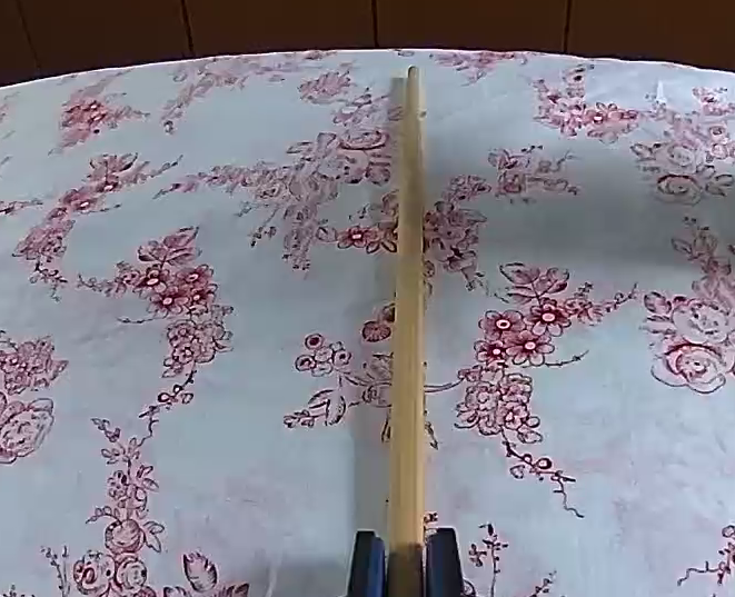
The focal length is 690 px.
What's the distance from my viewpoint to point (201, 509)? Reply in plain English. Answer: About 0.137 m from the camera.
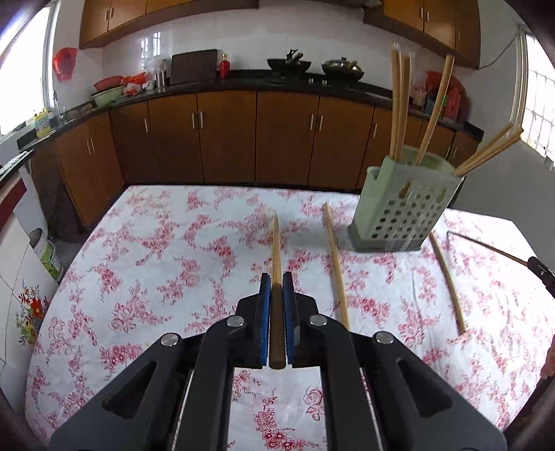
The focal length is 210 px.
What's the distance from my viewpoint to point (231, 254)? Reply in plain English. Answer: About 0.270 m from the camera.
